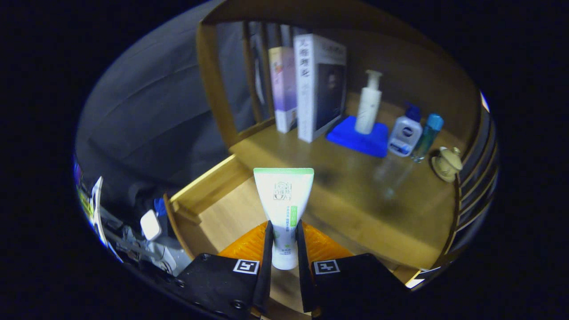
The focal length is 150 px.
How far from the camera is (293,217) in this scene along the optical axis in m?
0.121

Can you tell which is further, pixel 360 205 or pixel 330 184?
pixel 330 184

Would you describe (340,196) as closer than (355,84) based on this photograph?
Yes

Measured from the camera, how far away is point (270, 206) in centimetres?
12.0

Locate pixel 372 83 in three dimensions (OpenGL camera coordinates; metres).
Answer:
(0.183, 0.206, -0.227)

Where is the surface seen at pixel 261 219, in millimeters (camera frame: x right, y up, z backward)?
(-62, -145, -316)

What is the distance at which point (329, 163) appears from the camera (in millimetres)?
278

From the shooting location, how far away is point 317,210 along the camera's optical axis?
206 millimetres

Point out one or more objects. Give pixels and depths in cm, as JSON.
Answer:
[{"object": "white tube", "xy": [283, 209], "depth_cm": 11.9}, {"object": "white pump bottle", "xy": [369, 104], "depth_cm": 26.1}, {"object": "blue cloth", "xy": [355, 140], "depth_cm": 29.4}, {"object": "open drawer", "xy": [222, 213], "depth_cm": 33.0}, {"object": "squat white bottle", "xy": [403, 133], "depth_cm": 22.9}, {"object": "countertop", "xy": [355, 191], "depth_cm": 22.4}]

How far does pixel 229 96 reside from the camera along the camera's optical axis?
27.90 inches

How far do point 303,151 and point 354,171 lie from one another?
0.119 m

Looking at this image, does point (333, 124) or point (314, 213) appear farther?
point (333, 124)

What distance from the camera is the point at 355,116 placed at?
390mm

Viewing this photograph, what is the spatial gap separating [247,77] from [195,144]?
0.764 meters

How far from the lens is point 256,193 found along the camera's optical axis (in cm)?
37.3

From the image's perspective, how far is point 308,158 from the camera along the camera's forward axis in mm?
295

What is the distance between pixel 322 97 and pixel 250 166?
0.219 m

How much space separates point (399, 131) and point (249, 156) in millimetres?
337
